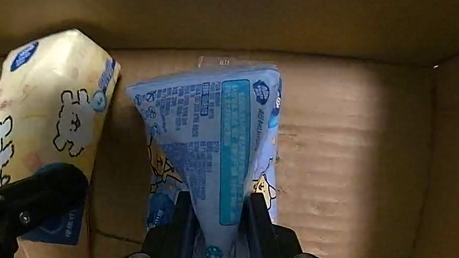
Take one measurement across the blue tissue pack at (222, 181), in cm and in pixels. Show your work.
Actual size ≈ 5.3 cm
Edges: (151, 194), (274, 173)
Apparent size = √((274 − 151)² + (194 − 173)²) = 125 px
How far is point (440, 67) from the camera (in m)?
0.124
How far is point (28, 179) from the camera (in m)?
0.093
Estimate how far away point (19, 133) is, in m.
0.111
